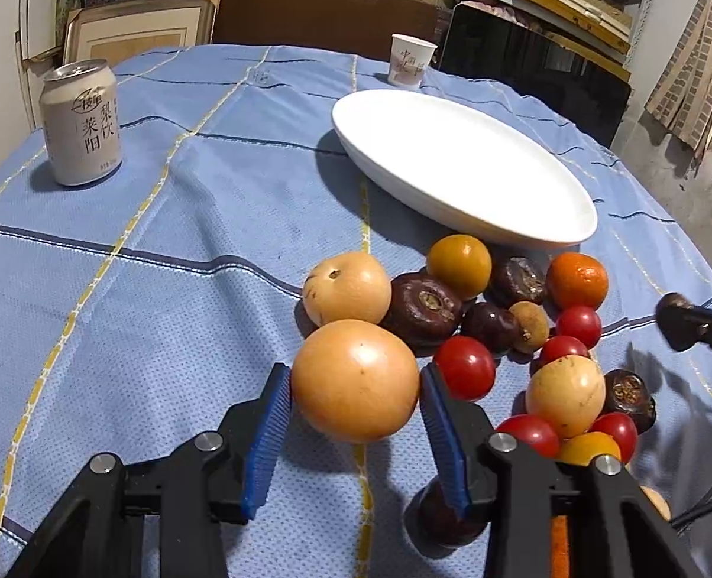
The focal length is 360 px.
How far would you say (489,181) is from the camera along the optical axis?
319 millimetres

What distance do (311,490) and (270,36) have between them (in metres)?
1.410

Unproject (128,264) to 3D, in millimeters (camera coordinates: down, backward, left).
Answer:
(-14, -177, 129)

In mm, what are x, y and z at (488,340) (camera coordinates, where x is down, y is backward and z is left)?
(25, -168, -65)

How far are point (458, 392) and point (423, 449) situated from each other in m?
0.029

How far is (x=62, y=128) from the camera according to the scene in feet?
0.572

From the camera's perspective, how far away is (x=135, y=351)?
0.144 m

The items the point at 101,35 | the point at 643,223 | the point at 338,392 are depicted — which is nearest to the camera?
the point at 338,392

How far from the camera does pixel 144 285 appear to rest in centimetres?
17.0

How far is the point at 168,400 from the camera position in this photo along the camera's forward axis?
133mm

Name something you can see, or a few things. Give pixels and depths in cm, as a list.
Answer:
- yellow pear [355,380]: 10.7 cm

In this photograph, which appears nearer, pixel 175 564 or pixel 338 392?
pixel 175 564

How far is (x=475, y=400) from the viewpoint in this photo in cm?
15.2

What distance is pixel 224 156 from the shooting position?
268 mm

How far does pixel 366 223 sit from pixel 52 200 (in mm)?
240

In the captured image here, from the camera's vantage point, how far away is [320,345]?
0.116 meters

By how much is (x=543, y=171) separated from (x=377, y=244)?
0.245 meters

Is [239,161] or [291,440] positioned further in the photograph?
[239,161]
